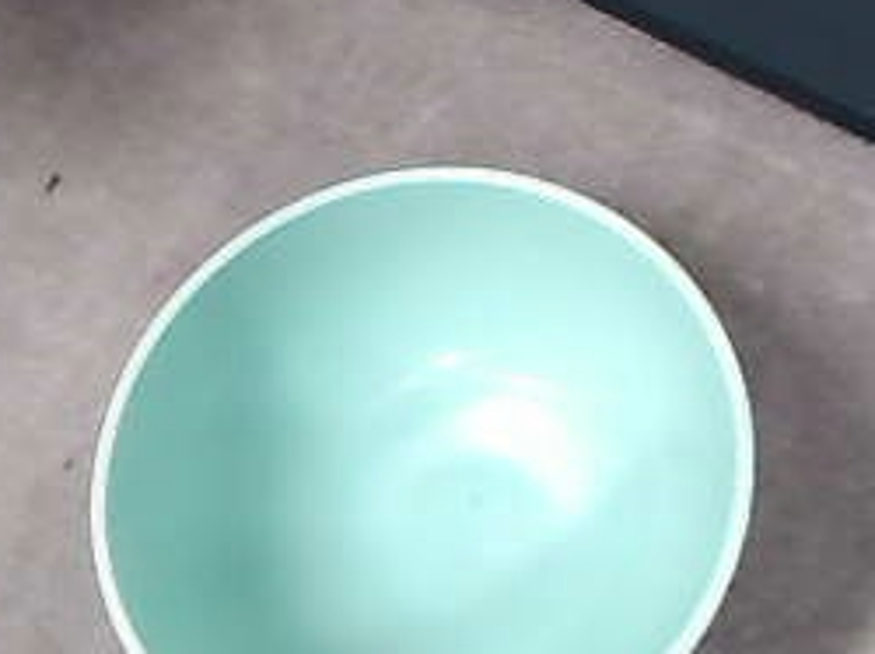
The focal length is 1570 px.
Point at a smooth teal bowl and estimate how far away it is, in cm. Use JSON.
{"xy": [421, 477], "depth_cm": 33.7}
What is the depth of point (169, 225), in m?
0.38
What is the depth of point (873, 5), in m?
0.34
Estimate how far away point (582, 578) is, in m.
0.32
